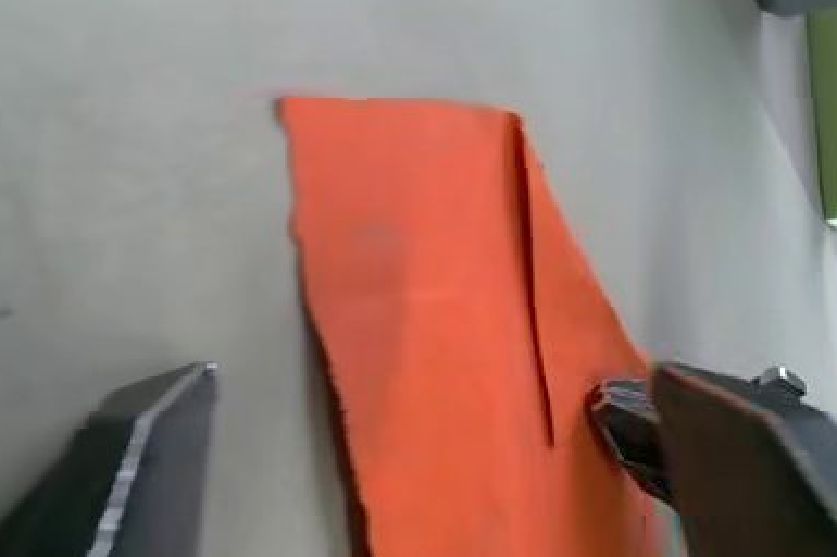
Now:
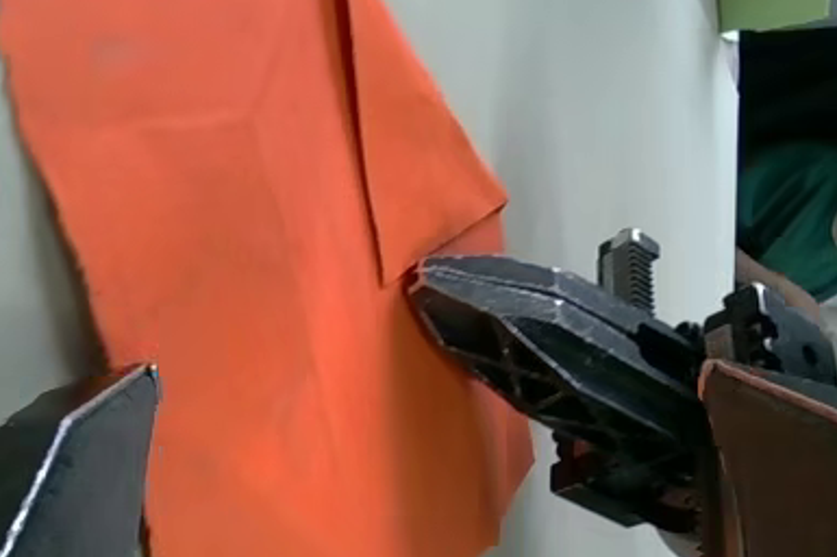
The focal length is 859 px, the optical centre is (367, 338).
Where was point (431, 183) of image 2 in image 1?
[589, 354]
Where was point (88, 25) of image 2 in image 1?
[353, 218]
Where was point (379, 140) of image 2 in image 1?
[550, 315]
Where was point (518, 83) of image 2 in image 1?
[655, 267]
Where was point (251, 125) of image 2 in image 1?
[460, 299]
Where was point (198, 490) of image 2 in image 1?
out of view
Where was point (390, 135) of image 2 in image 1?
[558, 311]
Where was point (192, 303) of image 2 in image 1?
[416, 448]
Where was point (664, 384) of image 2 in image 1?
hidden
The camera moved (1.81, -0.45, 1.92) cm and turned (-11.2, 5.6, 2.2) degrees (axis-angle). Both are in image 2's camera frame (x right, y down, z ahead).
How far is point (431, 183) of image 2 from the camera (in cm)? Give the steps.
Same point in image 1: (589, 354)
Lens distortion: small
Without the rotation = (589, 354) rotated by (11.2, -5.6, -2.2) degrees = (501, 179)
Disparity in x = 501 - 431 = 70 px
Pixels from centre = 501 - 367 = 134 px
Depth = (focal length * move right - pixels from centre * move ahead) / disparity = (859 * 1.81 - 134 * 1.92) / 70 = (1554.79 - 257.28) / 70 = 1297.51 / 70 = 18.5 cm
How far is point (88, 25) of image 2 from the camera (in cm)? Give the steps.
Same point in image 1: (353, 218)
Lens distortion: small
Without the rotation = (353, 218) rotated by (11.2, -5.6, -2.2) degrees = (257, 40)
Disparity in x = 257 - 88 = 169 px
Pixels from centre = 257 - 367 = -110 px
Depth = (focal length * move right - pixels from centre * move ahead) / disparity = (859 * 1.81 - (-110) * 1.92) / 169 = (1554.79 - (-211.2)) / 169 = 1765.99 / 169 = 10.4 cm
